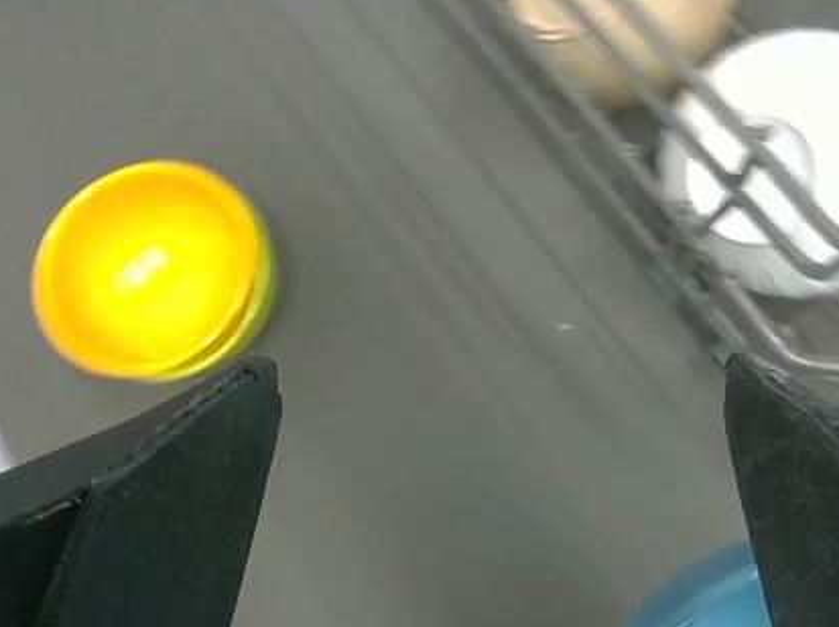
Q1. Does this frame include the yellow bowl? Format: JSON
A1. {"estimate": true}

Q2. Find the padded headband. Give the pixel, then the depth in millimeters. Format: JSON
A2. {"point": null, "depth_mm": null}

